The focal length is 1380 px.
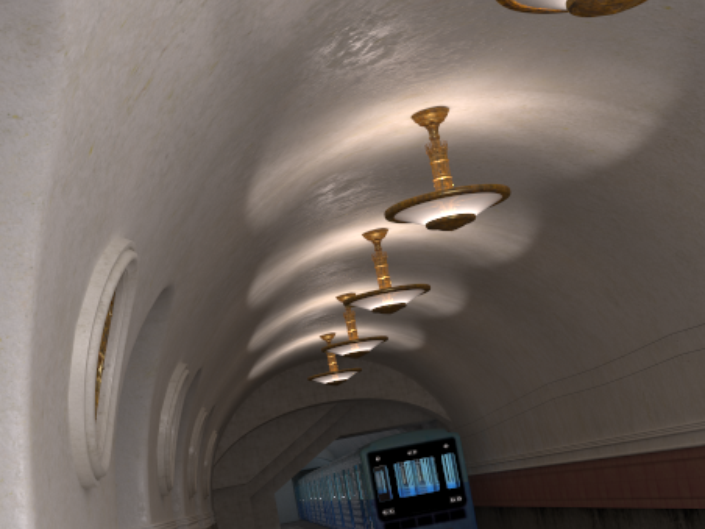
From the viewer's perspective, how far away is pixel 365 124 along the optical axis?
10.7m

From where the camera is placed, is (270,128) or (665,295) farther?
(665,295)

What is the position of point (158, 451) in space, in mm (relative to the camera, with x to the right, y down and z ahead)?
(-1706, 1647, 12122)

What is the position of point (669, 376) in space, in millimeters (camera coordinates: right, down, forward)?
(3461, 1224, 14954)

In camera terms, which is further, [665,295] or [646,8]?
[665,295]

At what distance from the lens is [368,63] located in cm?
909

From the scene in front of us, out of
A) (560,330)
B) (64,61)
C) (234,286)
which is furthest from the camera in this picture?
(560,330)

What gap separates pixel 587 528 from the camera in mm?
20467

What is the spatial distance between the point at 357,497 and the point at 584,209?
19.1 metres

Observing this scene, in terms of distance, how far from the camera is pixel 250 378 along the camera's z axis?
25609 millimetres

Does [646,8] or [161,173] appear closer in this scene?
[161,173]

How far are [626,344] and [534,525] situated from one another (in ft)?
30.2

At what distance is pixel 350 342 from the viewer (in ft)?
65.3

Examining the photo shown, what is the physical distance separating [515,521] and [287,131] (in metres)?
17.8

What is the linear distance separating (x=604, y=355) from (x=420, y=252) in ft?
8.58

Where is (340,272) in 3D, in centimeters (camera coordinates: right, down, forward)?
(-15, 11, 1816)

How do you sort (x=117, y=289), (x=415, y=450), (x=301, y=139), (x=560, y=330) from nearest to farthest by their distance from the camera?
(x=117, y=289) < (x=301, y=139) < (x=560, y=330) < (x=415, y=450)

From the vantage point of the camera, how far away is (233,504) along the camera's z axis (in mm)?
30824

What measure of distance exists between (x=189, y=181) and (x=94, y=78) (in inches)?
123

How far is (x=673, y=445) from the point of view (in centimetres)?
1540

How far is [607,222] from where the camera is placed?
13423 millimetres

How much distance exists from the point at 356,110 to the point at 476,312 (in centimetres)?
1049

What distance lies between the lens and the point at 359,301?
606 inches
